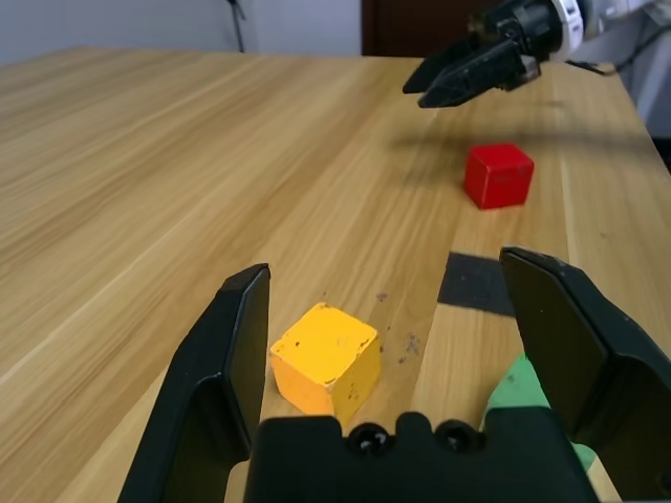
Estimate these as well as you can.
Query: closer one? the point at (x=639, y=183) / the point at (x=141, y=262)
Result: The point at (x=141, y=262)
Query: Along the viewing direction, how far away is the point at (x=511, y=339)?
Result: 0.235 meters
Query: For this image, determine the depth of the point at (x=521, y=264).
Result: 0.110 meters
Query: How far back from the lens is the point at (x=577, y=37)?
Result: 0.312 meters
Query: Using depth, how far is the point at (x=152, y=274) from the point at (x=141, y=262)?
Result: 0.019 meters
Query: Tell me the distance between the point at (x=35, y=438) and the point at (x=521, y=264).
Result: 0.225 meters
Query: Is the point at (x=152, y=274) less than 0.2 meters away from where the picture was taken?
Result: No
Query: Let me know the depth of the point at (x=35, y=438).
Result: 0.192 meters
